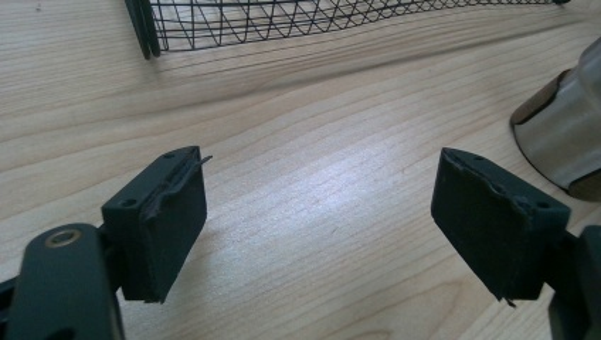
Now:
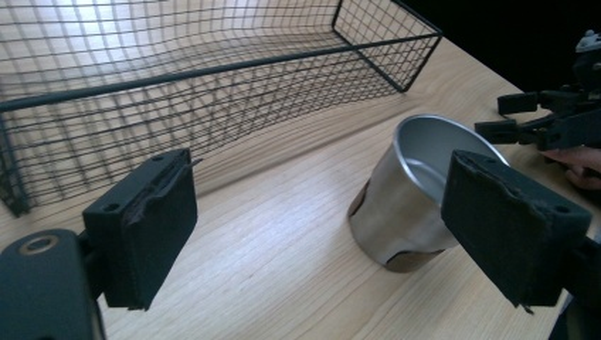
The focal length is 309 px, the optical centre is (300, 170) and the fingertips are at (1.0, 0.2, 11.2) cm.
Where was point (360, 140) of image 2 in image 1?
[514, 48]
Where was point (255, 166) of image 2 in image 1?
[395, 55]
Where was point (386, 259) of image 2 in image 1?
[566, 182]
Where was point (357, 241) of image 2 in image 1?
[525, 156]
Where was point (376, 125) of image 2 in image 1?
[531, 35]
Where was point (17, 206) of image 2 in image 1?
[148, 43]
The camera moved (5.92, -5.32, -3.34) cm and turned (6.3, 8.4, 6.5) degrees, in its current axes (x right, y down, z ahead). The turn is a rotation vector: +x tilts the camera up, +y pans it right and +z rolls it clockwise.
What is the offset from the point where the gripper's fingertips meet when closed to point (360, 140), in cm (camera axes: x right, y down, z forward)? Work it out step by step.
In image 1: (514, 48)
Lens distortion: small
Without the rotation = (514, 48) rotated by (-6.3, -8.4, -6.5) degrees = (435, 76)
Shift in x = 435 - 360 = 75 px
Pixels from centre = 435 - 300 = 135 px
Depth = (focal length * move right - pixels from centre * move ahead) / shift = (309 * 5.92 - 135 * (-3.34)) / 75 = (1829.28 - (-450.9)) / 75 = 2280.18 / 75 = 30.4 cm
Right of the camera = (x - centre x) * depth / focal length = (360 - 300) * 30.4 / 309 = 5.9 cm
Down from the camera = (y - centre y) * depth / focal length = (140 - 170) * 30.4 / 309 = -3.0 cm
Offset = (right, down, depth) - fingertips = (5.9, -3.0, 30.4) - (1.0, 0.2, 11.2) = (4.9, -3.2, 19.2) cm
Would closing now pinch that exact spot? no
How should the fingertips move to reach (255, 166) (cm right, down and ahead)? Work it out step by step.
In image 1: (395, 55)
Lens distortion: small
Without the rotation = (395, 55) rotated by (-6.3, -8.4, -6.5) degrees = (334, 88)
Shift in x = 334 - 255 = 79 px
Pixels from centre = 334 - 300 = 34 px
Depth = (focal length * move right - pixels from centre * move ahead) / shift = (309 * 5.92 - 34 * (-3.34)) / 79 = (1829.28 - (-113.56)) / 79 = 1942.84 / 79 = 24.6 cm
Right of the camera = (x - centre x) * depth / focal length = (255 - 300) * 24.6 / 309 = -3.6 cm
Down from the camera = (y - centre y) * depth / focal length = (166 - 170) * 24.6 / 309 = -0.3 cm
Offset = (right, down, depth) - fingertips = (-3.6, -0.3, 24.6) - (1.0, 0.2, 11.2) = (-4.6, -0.5, 13.4) cm
Would closing now pinch that exact spot? no
